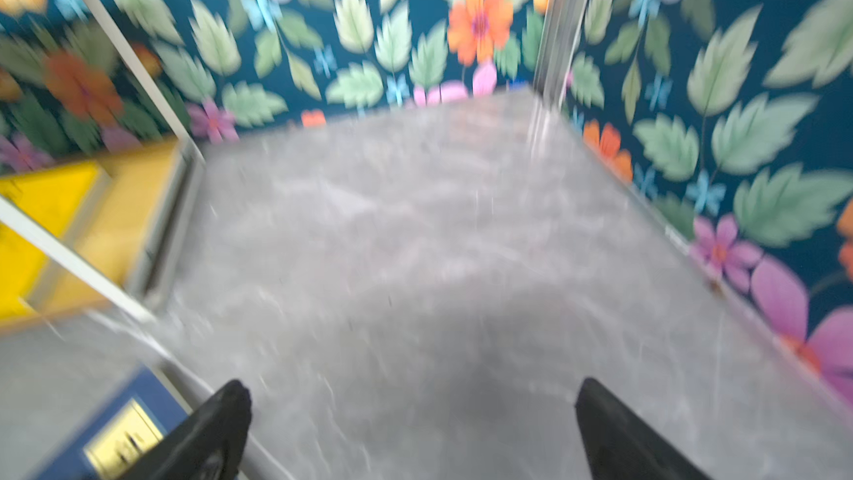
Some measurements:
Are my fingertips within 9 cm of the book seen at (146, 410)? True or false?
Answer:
False.
